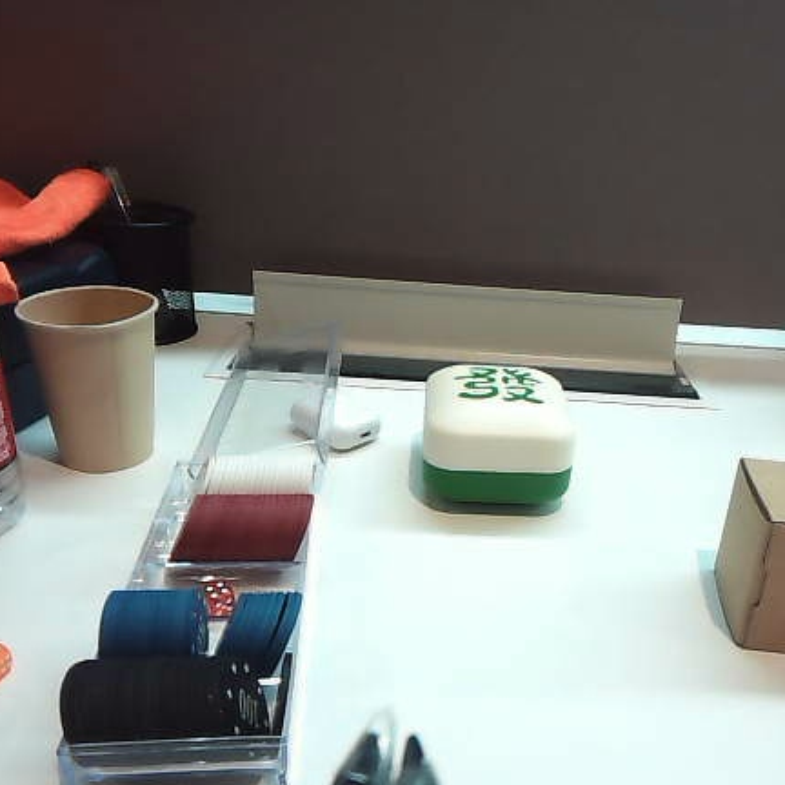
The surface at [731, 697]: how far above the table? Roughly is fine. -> It's 0.00m up.
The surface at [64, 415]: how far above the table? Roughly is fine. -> It's 0.04m up.
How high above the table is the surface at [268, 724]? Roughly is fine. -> Its height is 0.03m.
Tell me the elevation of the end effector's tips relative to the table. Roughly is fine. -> The drop is 0.17m.
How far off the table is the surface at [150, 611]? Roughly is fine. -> It's 0.04m up.
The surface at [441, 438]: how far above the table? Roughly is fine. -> It's 0.05m up.
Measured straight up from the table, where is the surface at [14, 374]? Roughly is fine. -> Its height is 0.04m.
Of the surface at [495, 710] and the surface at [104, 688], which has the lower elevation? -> It's the surface at [495, 710].
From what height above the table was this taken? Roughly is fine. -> The camera is at 0.25m.
